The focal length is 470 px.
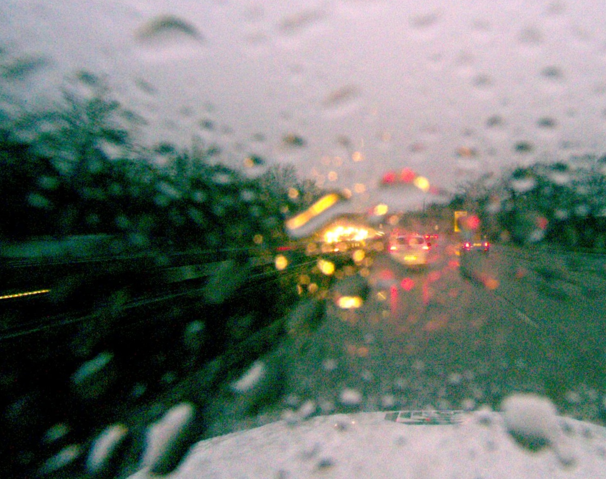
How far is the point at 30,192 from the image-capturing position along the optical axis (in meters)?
32.7

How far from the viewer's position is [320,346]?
21.9 ft

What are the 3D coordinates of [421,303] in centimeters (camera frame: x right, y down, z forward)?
(471, 251, 1801)

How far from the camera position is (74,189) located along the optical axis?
33.2m

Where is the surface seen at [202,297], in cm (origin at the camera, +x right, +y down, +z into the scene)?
(-139, 86, 761)

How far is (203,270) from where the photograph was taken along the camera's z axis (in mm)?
8508

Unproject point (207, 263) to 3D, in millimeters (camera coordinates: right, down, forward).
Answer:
(-1510, 406, 8615)

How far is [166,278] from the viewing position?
7.46 meters

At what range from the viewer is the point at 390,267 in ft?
60.6

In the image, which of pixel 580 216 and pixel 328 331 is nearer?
pixel 328 331

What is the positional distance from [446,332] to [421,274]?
1138 cm

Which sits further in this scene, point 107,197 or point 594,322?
point 107,197

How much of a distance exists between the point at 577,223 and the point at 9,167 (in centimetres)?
4900

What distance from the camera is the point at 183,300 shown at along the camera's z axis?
6.96m

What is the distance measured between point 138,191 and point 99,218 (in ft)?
12.0

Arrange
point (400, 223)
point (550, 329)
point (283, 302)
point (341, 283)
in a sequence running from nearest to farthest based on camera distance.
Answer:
1. point (550, 329)
2. point (283, 302)
3. point (341, 283)
4. point (400, 223)

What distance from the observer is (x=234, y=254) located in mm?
9087

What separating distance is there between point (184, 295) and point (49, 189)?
32.3m

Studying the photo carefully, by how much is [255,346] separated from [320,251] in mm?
10917

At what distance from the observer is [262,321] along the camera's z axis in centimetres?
812

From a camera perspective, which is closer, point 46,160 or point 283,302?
point 283,302

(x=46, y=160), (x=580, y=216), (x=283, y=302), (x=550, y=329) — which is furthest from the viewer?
(x=580, y=216)

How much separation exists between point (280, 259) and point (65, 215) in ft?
83.1
